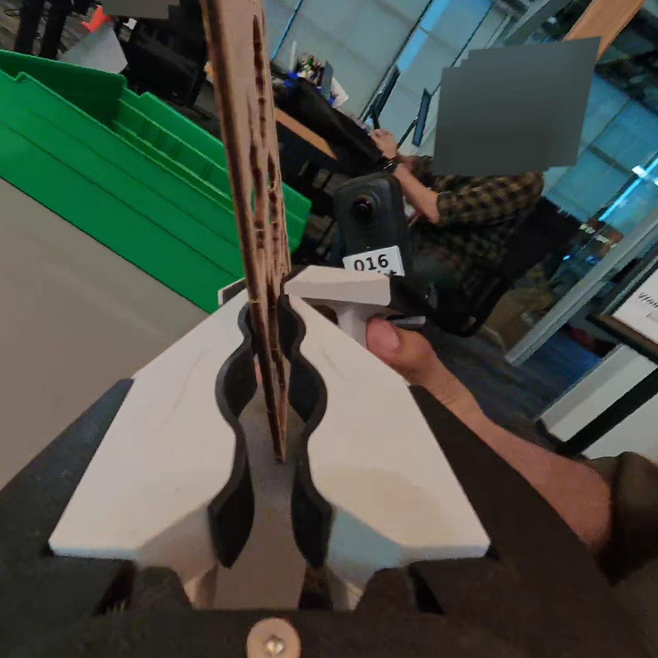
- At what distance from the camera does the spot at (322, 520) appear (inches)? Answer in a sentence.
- The distance from the camera to the spot at (322, 520) is 3 inches.
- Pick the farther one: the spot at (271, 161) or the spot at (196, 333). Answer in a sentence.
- In terms of distance to the camera, between the spot at (271, 161) and the spot at (196, 333) the larger belongs to the spot at (271, 161).
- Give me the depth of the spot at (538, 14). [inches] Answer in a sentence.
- The camera is separated from the spot at (538, 14) by 177 inches.
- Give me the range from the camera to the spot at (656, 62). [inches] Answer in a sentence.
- The z-distance from the camera to the spot at (656, 62) is 194 inches.
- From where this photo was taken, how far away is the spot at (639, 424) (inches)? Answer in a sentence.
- The spot at (639, 424) sits 104 inches from the camera.
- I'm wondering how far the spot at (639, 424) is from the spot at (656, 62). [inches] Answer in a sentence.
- The spot at (656, 62) and the spot at (639, 424) sit about 163 inches from each other.
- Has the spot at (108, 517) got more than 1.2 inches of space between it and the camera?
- Yes.
